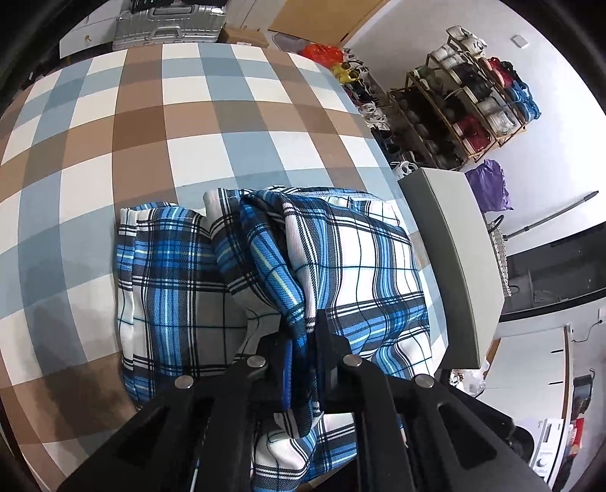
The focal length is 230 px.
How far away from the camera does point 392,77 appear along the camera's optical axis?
1241 millimetres

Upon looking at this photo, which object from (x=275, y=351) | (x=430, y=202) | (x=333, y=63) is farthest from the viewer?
(x=333, y=63)

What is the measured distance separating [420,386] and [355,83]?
1.60m

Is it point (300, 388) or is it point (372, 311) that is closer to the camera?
point (300, 388)

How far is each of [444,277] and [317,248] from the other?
356 mm

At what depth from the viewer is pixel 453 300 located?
1.212 ft

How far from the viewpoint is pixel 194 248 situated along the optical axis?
0.498ft

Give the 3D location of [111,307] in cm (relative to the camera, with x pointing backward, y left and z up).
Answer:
(-13.3, 14.4, -3.8)

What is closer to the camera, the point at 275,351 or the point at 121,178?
the point at 275,351

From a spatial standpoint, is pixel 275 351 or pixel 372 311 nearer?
pixel 275 351

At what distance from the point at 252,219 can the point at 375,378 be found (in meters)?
0.10

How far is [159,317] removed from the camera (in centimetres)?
13.6

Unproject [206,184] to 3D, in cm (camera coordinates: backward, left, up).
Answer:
(-18.9, 8.3, 6.4)

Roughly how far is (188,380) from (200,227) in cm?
11.2

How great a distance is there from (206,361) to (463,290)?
0.42m

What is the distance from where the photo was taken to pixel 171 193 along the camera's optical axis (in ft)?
0.56

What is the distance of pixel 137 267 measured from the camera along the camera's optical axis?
0.14 m

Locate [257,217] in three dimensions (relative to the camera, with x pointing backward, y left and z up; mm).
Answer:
(-127, 24, 22)

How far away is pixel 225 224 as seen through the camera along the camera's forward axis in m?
0.14

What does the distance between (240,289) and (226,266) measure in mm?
16

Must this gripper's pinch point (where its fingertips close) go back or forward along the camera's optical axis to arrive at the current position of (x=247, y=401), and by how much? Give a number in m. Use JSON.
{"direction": "back", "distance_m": 0.070}

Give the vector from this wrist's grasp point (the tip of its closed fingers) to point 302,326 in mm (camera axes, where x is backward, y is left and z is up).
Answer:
(24, -1, 3)

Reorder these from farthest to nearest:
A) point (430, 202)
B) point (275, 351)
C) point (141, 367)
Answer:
point (430, 202) > point (141, 367) > point (275, 351)

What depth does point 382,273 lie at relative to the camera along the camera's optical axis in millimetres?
167

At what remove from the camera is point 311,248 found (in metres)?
0.12

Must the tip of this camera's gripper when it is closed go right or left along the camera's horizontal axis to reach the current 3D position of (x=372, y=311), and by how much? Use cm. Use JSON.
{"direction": "right", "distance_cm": 5.0}

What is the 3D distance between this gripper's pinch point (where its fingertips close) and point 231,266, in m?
0.05
